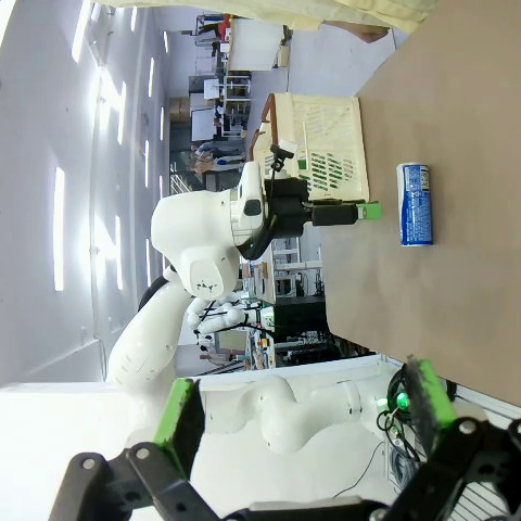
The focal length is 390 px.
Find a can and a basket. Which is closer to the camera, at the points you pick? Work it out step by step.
Can: at (413, 174), depth ≈ 59.1 cm
Basket: at (321, 124), depth ≈ 80.4 cm
Comparison: 59.1 < 80.4
Closer: can
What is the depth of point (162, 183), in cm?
525.4
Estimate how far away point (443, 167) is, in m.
0.569
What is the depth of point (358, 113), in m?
0.833
